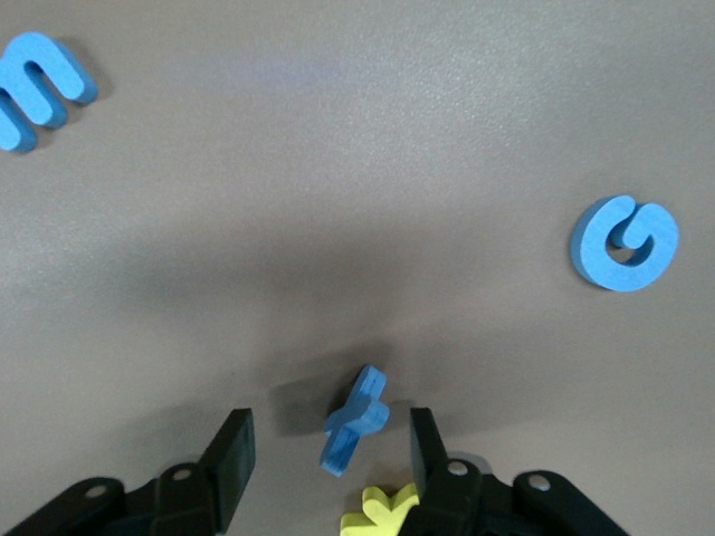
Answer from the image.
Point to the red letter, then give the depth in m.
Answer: I don't see the red letter anywhere in the frame.
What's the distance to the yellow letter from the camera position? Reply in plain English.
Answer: Looks like 0.160 meters.
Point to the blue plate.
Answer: The camera can't see the blue plate from here.
